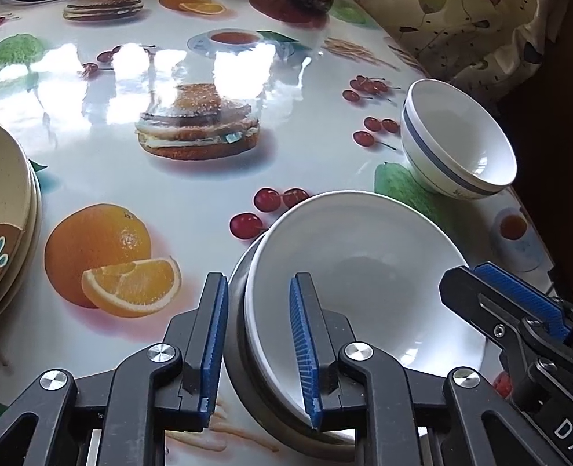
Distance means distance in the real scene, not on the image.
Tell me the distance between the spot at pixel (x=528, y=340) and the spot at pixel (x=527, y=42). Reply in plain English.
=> From the spot at pixel (x=528, y=340) to the spot at pixel (x=527, y=42) it is 25 inches.
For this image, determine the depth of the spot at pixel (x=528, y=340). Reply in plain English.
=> The spot at pixel (x=528, y=340) lies at roughly 4 inches from the camera.
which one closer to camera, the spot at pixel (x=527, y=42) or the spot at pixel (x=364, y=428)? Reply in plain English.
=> Weighing the spot at pixel (x=527, y=42) against the spot at pixel (x=364, y=428) for camera distance, the nearer is the spot at pixel (x=364, y=428).
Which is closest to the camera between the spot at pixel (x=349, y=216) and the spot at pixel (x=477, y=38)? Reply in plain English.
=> Looking at the spot at pixel (x=349, y=216) and the spot at pixel (x=477, y=38), the camera sits closer to the spot at pixel (x=349, y=216).
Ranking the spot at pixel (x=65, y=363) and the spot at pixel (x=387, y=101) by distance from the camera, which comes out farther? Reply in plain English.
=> Of the spot at pixel (x=65, y=363) and the spot at pixel (x=387, y=101), the camera is farther from the spot at pixel (x=387, y=101).
